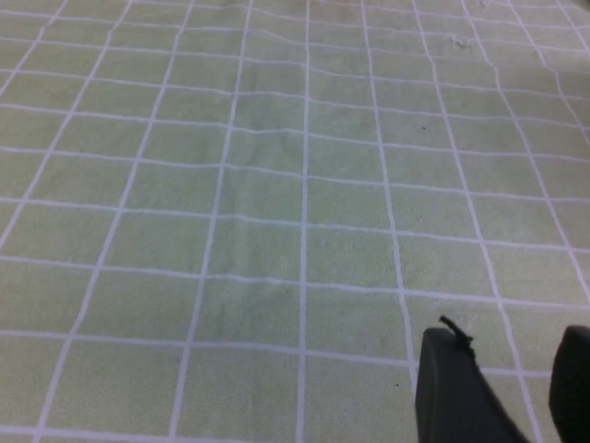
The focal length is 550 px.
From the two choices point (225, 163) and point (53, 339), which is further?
point (225, 163)

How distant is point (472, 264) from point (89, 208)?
21.5 centimetres

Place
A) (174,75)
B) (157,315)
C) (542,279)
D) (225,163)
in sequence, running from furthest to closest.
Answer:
(174,75) → (225,163) → (542,279) → (157,315)

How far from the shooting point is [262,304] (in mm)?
273

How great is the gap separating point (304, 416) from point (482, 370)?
0.088 m

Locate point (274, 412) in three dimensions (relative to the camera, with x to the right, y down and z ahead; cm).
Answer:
(-0.9, 8.1, 23.4)

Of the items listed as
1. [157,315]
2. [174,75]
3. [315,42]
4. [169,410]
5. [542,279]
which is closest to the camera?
[169,410]

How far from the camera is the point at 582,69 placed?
1.632 ft

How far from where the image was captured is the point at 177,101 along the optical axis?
395 mm

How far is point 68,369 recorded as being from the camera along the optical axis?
0.778 feet

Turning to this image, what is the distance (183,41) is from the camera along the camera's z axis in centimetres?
45.8

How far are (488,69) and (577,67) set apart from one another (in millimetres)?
88

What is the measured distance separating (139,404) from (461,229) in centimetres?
20.4

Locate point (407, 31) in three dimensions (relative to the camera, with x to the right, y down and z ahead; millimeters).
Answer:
(105, -176, 520)

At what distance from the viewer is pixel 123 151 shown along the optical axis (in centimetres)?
34.7

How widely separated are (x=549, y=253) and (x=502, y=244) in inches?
1.07

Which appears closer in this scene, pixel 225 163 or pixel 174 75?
pixel 225 163

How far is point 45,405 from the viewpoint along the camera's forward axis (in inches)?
8.83

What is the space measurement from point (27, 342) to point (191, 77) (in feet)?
0.795

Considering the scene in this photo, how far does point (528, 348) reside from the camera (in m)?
0.272

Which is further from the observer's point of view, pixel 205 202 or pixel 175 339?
pixel 205 202

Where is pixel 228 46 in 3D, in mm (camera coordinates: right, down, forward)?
(-54, -144, 460)

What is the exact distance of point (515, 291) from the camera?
298mm
